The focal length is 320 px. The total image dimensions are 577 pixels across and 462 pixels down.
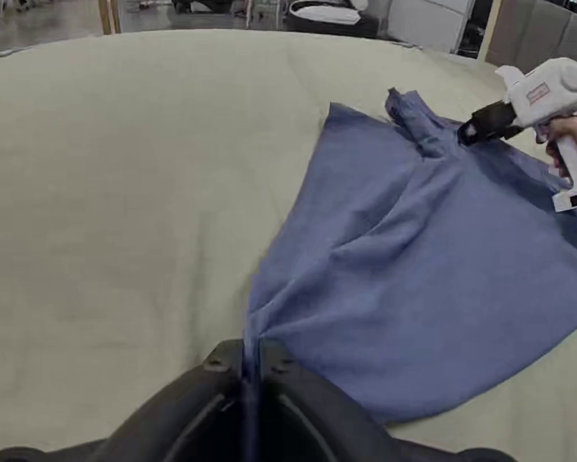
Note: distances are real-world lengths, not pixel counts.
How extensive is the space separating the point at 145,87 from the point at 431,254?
477mm

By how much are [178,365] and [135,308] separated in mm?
52

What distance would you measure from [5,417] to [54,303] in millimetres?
92

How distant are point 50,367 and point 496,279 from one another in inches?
12.99

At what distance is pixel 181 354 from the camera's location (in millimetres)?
189

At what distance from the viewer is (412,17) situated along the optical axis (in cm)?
257.4

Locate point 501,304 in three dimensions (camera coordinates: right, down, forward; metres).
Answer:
(0.163, 0.059, 0.213)

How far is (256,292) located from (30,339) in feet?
0.537

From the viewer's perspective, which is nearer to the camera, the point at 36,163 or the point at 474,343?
the point at 474,343

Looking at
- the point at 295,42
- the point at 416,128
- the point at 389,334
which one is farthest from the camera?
the point at 295,42

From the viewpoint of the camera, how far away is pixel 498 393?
0.192 m

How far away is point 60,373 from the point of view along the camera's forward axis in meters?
0.158

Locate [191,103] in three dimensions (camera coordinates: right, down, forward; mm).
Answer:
(-139, -184, 429)

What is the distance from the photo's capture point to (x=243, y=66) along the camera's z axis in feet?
1.877

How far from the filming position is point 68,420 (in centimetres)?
14.1

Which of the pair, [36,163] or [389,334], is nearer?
[389,334]

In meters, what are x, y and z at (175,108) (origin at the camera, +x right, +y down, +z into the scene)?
(-0.158, -0.173, 0.415)

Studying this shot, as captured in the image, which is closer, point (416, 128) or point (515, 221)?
point (515, 221)

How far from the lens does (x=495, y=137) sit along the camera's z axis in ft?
1.382

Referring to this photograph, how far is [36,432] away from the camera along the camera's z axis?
0.421ft

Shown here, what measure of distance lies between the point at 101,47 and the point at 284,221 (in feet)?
2.296

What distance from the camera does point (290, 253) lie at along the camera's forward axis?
0.248 metres

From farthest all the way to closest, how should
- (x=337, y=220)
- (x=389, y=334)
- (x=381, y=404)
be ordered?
(x=337, y=220) > (x=389, y=334) > (x=381, y=404)
